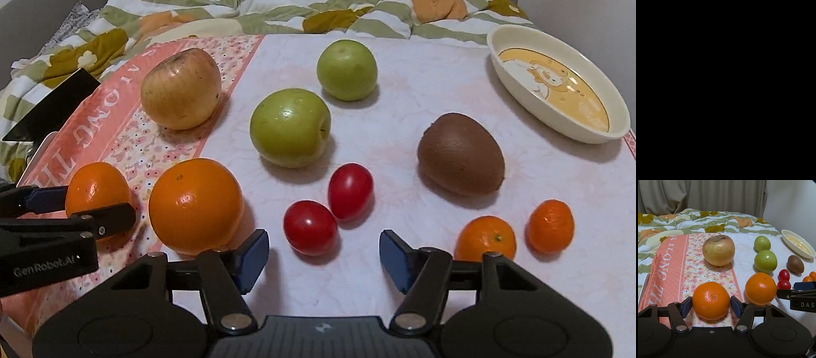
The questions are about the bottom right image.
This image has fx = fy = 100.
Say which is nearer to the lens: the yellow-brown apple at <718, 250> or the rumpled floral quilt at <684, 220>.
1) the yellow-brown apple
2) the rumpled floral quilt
1
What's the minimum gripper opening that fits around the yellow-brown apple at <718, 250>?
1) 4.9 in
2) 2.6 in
2
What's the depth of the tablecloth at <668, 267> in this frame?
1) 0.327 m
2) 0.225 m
2
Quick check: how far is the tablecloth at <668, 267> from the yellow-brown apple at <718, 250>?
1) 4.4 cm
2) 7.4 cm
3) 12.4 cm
3
